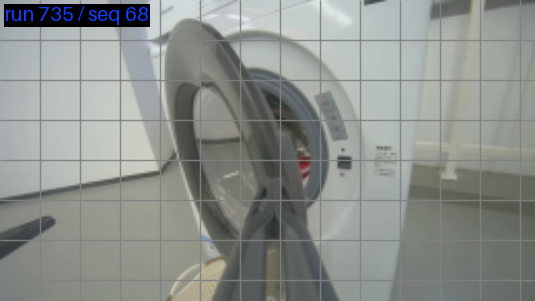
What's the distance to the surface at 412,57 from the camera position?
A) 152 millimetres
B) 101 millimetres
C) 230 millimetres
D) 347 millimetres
C
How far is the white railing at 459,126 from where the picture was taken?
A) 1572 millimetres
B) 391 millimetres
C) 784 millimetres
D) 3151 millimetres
C
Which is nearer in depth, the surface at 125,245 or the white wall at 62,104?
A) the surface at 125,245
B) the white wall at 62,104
A
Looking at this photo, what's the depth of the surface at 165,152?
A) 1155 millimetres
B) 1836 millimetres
B
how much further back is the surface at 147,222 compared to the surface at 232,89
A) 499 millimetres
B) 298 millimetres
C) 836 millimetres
C
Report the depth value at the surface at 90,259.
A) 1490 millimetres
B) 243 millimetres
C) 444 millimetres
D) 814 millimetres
D
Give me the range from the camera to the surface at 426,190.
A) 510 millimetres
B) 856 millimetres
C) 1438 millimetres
B
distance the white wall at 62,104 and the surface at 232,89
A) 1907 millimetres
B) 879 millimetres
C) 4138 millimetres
A
